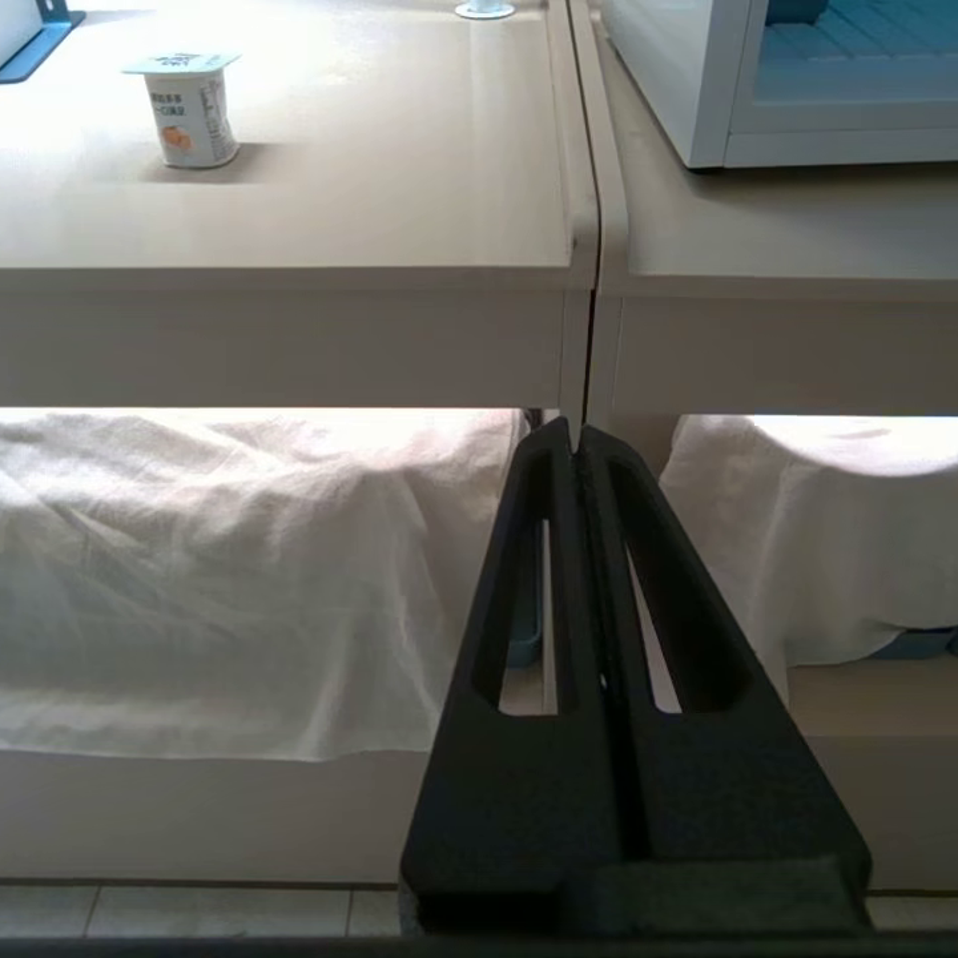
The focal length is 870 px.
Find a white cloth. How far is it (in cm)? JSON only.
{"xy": [164, 583], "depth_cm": 80.4}
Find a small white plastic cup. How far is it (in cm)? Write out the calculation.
Location: (182, 75)
Edges: (181, 53), (183, 166)
Size in the image = √((183 - 181)² + (166 - 53)²) = 113 px
Real size ≈ 6.7 cm
Depth = focal length · real size / size in the image = 870 · 6.7 / 113 = 51.6 cm
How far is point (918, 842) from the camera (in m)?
0.982
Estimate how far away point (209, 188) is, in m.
0.544
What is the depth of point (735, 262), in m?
0.478
